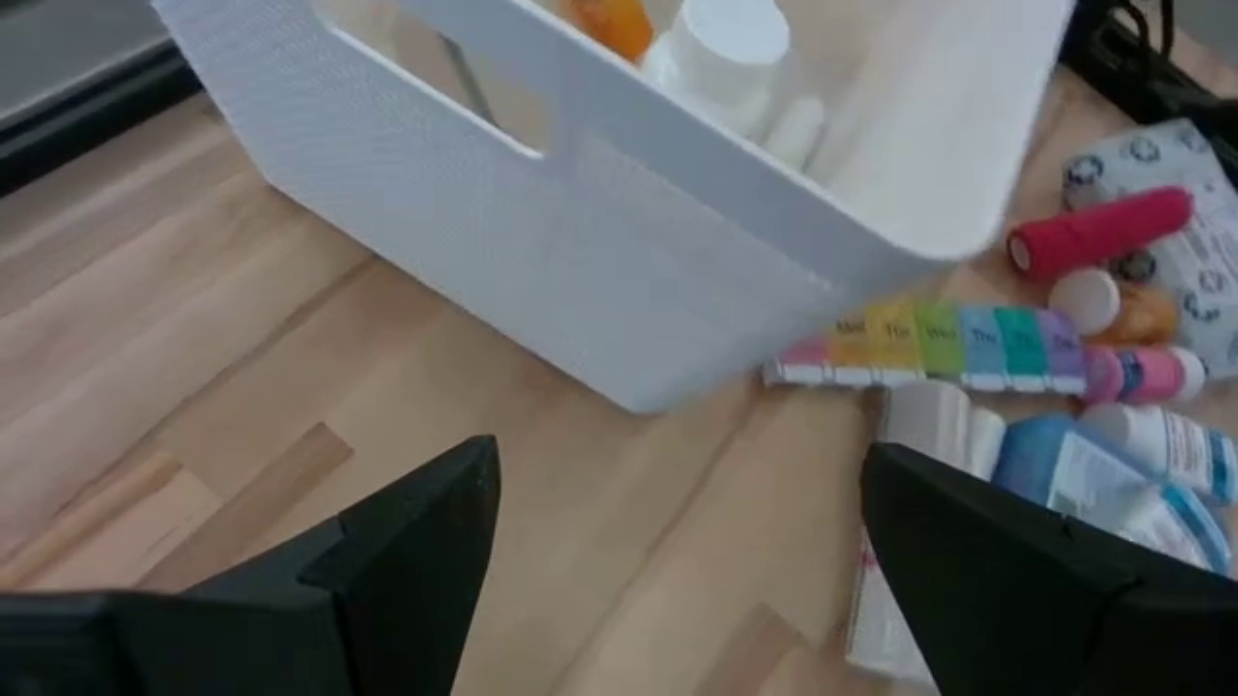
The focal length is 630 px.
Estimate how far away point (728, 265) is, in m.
0.173
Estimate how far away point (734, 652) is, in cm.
30.9
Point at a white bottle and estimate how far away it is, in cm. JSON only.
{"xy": [1188, 455], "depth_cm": 38.2}
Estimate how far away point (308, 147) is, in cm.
25.6
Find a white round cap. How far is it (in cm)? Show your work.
Position in the image: (1086, 296)
Opposite edges: (1064, 277), (1114, 320)
Apparent size = √((1114 - 1064)² + (320 - 277)²) = 66 px
Real size ≈ 4.2 cm
Depth = focal length · real size / apparent size = 630 · 4.2 / 66 = 40.1 cm
